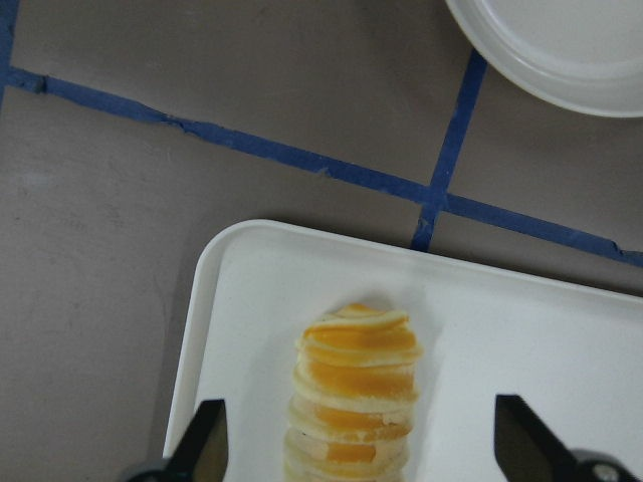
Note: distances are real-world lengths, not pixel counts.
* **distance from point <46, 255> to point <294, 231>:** 13.5 centimeters
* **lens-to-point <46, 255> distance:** 25.2 centimeters
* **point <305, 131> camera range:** 24.4 centimeters
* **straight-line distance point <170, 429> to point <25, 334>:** 9.6 centimeters
